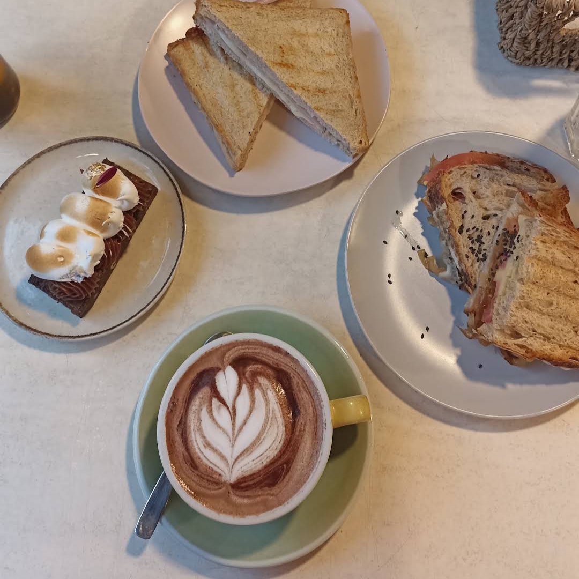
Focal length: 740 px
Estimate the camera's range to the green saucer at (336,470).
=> about 42.7cm
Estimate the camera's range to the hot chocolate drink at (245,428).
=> about 39.7cm
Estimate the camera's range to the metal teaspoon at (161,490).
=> about 42.1cm
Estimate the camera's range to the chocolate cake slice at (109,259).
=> about 47.1cm
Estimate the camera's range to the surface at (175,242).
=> about 48.4cm
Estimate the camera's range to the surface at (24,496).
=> about 47.2cm
